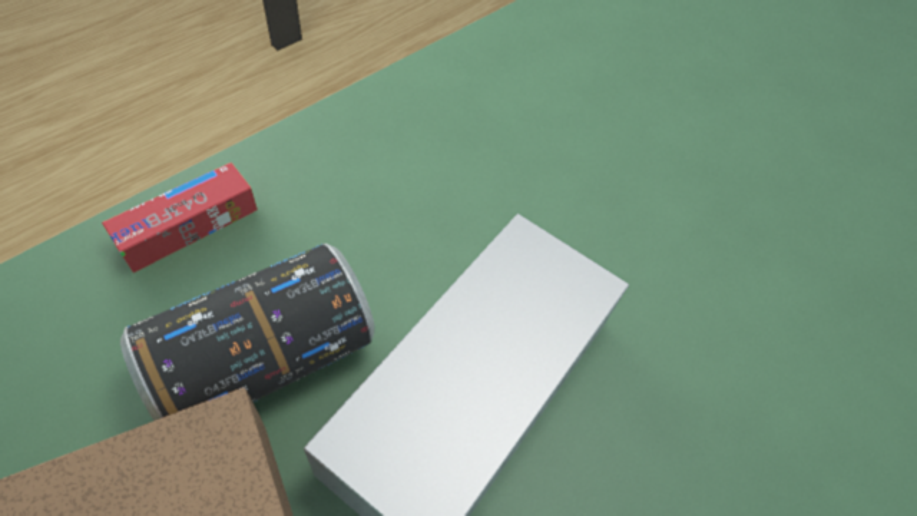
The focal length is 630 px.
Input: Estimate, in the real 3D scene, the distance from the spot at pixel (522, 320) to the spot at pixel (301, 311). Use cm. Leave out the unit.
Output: 12.1
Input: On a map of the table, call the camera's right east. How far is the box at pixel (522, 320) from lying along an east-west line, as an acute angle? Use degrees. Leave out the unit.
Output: 53
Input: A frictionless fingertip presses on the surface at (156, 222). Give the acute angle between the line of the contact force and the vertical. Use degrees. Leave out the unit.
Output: 1
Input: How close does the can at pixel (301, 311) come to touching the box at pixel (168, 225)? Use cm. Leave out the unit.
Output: 6.4
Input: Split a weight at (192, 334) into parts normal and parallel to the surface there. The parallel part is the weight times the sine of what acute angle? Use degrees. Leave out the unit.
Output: 3
